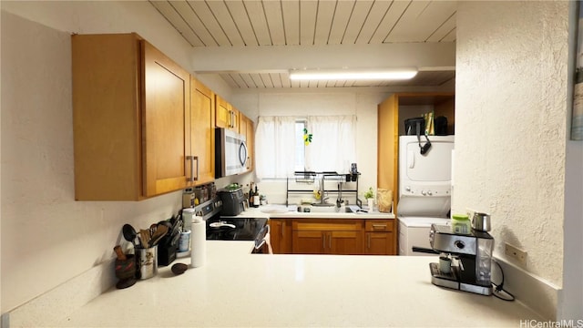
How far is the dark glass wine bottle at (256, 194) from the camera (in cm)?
327.4
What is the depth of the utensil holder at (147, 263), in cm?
126.1
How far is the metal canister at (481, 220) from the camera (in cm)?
116.2
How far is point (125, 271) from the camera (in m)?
1.21
